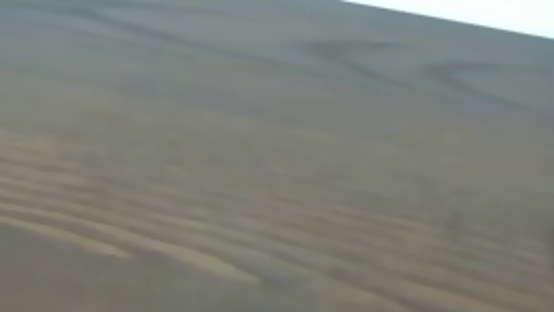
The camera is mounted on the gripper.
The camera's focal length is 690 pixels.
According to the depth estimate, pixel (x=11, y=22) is 51 cm from the camera.
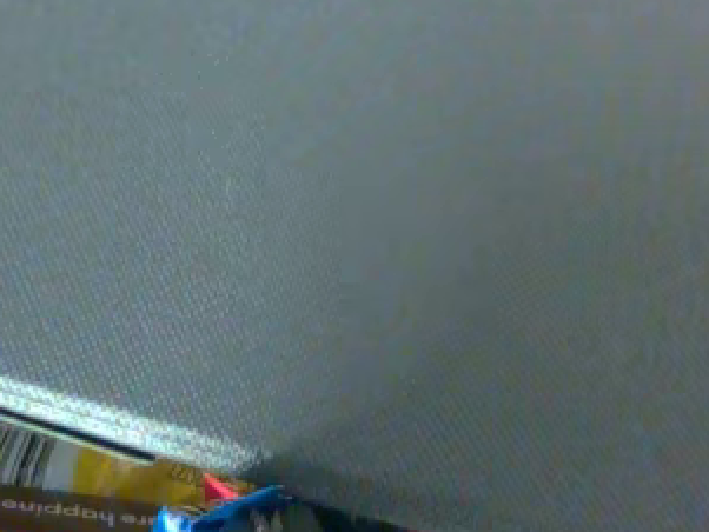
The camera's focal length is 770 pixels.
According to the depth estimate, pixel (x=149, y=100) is 11 cm from the camera.
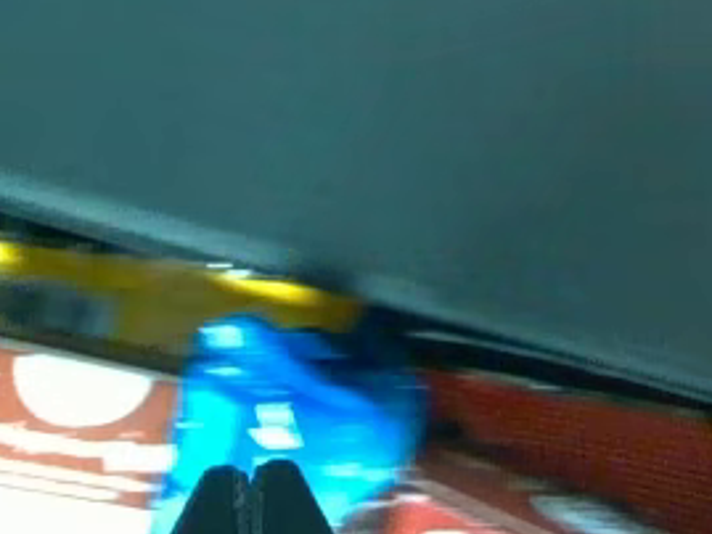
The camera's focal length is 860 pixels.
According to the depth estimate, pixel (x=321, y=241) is 16 cm from the camera.
